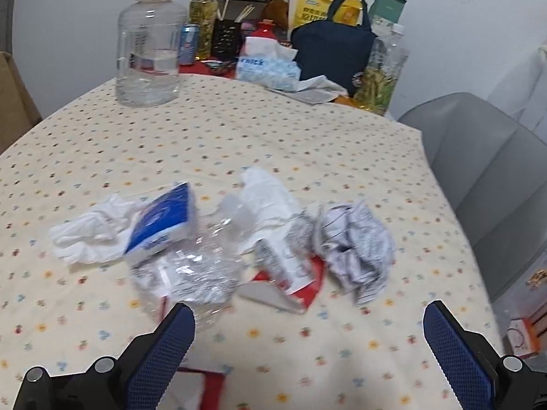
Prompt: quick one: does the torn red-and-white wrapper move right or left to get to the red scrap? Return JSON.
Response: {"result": "left"}

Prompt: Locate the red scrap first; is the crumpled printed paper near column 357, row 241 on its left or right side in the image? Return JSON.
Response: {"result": "right"}

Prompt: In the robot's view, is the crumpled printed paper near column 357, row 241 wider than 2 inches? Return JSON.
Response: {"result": true}

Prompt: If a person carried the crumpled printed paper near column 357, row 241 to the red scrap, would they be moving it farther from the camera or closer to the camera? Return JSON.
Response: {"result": "closer"}

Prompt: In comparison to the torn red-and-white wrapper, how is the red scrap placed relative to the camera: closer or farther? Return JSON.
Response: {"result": "closer"}

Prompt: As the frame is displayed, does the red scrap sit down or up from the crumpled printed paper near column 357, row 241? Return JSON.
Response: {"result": "down"}

